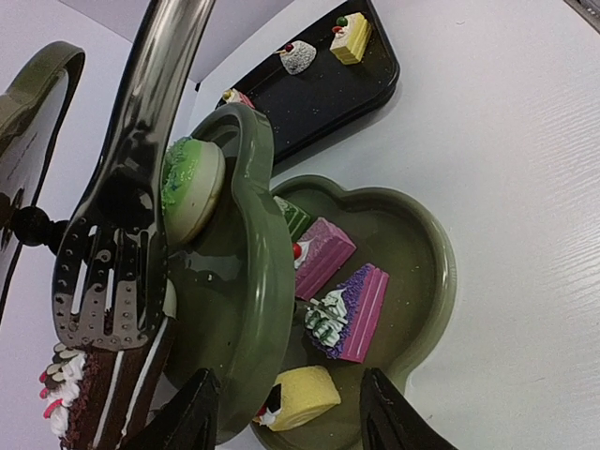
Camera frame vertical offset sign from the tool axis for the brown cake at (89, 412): Down
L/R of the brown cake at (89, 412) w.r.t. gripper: Left
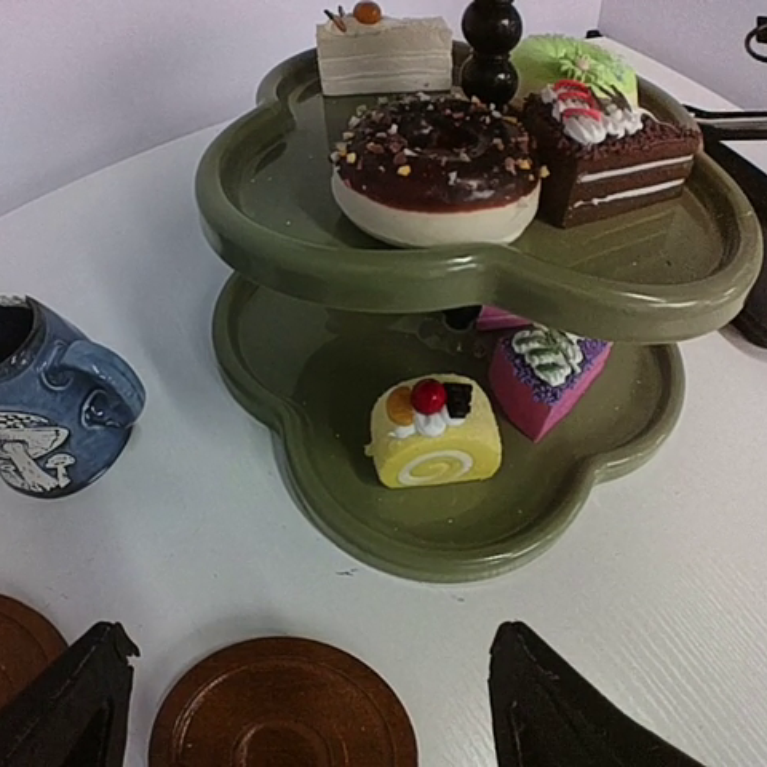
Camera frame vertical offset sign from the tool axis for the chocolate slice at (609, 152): Up
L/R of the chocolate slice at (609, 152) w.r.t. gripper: Right
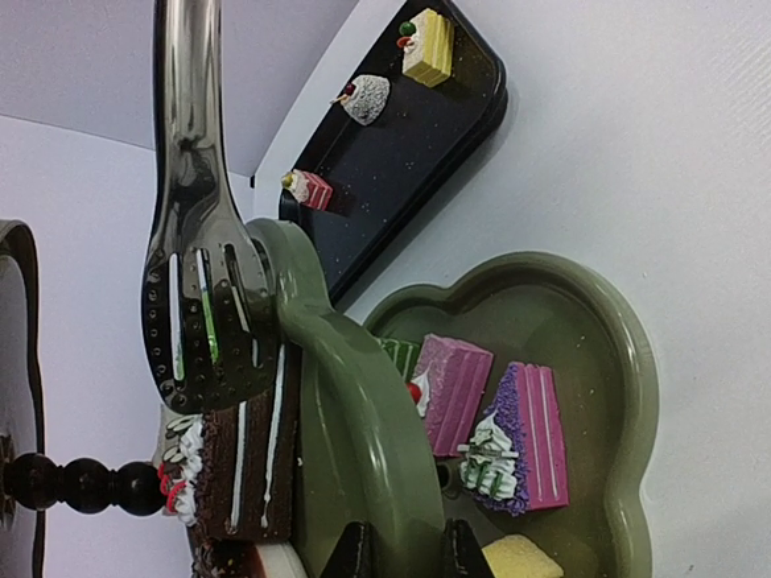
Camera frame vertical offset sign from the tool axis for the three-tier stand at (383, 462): Up
